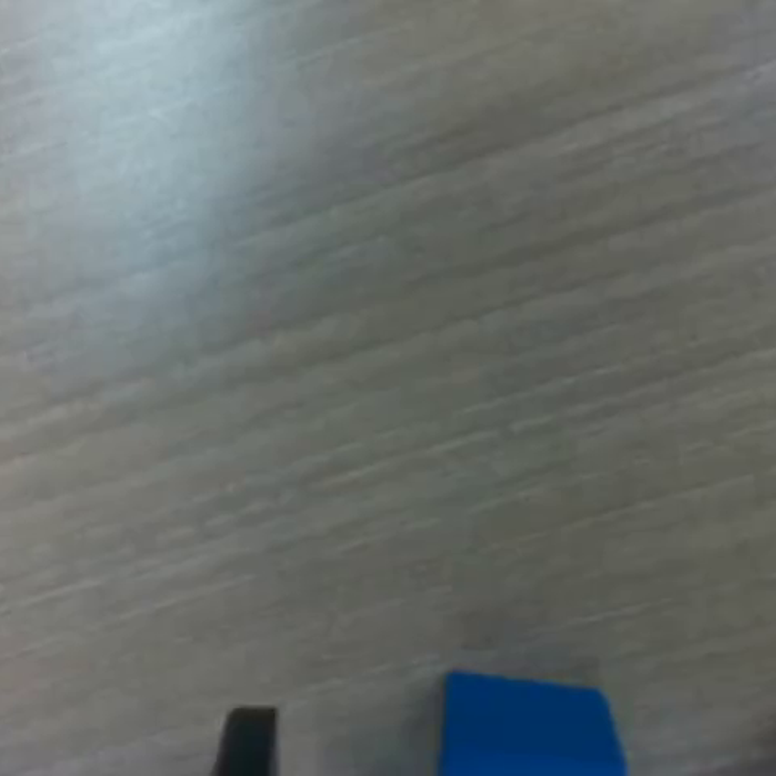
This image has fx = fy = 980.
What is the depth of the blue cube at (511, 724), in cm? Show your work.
Physical size ≈ 2.6 cm
Edges: (443, 724), (613, 724)
Size in pixels = 613 - 443 = 170 px
Distance = focal length · physical size / size in pixels = 980 · 2.6 / 170 = 15.0 cm
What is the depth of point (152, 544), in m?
0.17
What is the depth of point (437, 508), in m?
0.16
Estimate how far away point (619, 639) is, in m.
0.16
